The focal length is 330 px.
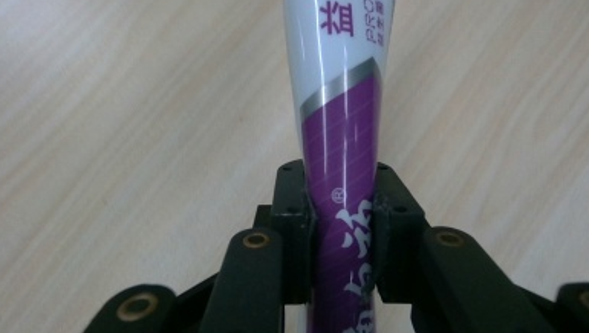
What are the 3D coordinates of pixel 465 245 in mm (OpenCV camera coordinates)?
(35, 16, 67)

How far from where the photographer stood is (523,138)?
14.9 centimetres

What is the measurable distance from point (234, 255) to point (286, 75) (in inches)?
4.69

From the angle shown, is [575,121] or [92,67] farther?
[92,67]

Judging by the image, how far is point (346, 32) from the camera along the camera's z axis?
8.2 centimetres

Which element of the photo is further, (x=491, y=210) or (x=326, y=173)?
(x=491, y=210)

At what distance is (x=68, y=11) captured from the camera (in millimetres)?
187

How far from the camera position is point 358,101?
0.08m

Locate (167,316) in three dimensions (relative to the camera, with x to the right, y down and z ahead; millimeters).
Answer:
(-21, 26, 57)

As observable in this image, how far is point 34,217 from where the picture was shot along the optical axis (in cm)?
16.3

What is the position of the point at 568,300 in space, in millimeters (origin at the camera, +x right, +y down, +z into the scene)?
(47, 23, 55)

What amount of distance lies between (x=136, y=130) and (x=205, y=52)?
53 millimetres

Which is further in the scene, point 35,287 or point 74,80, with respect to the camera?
point 74,80

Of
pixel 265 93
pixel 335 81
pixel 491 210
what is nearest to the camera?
pixel 335 81

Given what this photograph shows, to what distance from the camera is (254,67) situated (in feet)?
0.56

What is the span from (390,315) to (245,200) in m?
0.08

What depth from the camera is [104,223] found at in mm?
159

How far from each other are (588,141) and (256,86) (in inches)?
6.20

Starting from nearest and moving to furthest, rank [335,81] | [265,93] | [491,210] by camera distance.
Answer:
[335,81]
[491,210]
[265,93]

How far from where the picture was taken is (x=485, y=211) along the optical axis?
0.472 feet

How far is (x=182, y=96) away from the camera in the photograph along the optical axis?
0.556 ft

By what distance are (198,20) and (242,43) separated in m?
0.03

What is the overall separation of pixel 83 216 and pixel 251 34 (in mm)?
122
